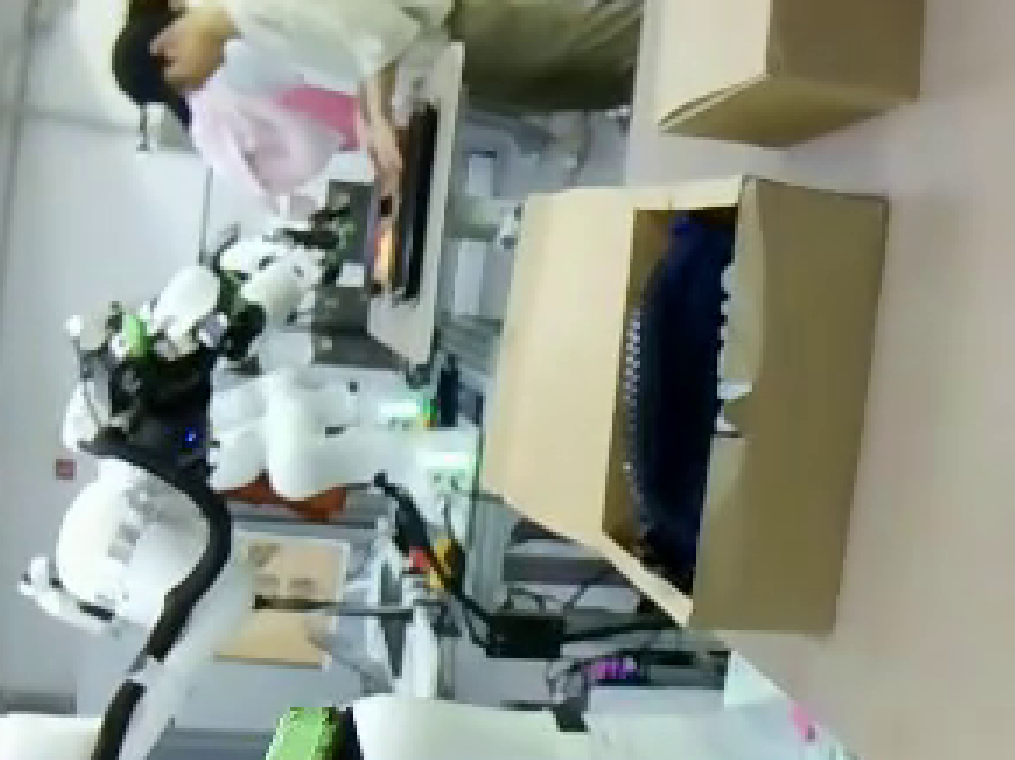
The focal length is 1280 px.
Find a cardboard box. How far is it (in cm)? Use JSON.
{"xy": [806, 246], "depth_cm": 65.8}
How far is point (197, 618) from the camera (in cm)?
105.8
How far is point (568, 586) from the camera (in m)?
2.822
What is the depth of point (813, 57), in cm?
63.3
